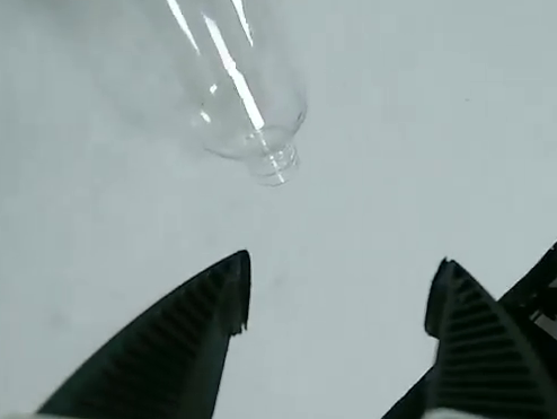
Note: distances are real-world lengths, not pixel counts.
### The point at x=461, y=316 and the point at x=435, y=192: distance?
19.3 cm

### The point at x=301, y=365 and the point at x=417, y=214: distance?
11.0 cm

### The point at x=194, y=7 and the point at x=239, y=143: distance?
5.4 cm

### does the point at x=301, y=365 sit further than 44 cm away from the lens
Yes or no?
no

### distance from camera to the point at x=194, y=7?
16.9 cm

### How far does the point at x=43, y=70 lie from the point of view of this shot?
15.4 cm

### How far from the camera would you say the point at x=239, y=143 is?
20.3 cm

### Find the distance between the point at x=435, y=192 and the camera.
28.7 cm

